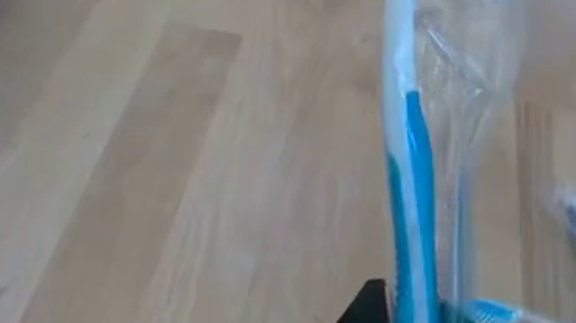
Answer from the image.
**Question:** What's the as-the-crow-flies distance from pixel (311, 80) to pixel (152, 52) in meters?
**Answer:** 0.098 metres.

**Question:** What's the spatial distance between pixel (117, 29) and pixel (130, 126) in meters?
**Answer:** 0.077 metres.

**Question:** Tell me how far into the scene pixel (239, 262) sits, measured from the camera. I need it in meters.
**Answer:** 0.246 metres.

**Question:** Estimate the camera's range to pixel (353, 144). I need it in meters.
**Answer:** 0.294 metres.

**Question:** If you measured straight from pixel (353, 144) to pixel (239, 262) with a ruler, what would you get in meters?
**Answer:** 0.099 metres.

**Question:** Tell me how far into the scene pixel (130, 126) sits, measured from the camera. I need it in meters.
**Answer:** 0.290 metres.

